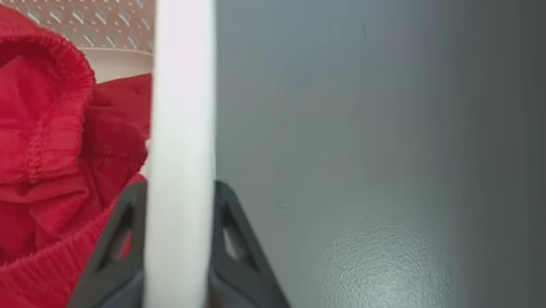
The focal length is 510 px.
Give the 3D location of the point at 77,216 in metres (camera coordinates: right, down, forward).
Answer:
(-0.075, 0.024, 0.184)

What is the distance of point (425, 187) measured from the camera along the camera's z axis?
25.4cm

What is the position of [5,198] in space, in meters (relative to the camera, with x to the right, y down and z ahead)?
(-0.098, 0.017, 0.171)

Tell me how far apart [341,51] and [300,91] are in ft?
0.094

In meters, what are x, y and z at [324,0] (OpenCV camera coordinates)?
(0.025, -0.080, 0.274)

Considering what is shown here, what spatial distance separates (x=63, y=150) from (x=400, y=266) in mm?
161

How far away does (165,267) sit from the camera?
0.076 meters

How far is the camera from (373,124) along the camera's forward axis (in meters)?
0.260

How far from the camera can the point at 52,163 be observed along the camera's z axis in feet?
0.563

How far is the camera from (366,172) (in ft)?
0.840

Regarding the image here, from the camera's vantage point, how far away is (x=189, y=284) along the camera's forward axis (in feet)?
0.251

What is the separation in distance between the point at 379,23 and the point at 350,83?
0.034 m

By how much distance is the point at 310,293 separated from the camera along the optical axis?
0.248 m

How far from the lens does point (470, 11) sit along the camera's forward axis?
270mm

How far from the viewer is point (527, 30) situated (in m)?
0.269

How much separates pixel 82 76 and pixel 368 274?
0.157 m

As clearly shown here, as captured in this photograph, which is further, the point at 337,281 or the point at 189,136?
the point at 337,281

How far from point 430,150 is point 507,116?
0.037 meters

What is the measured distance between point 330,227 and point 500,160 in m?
0.082
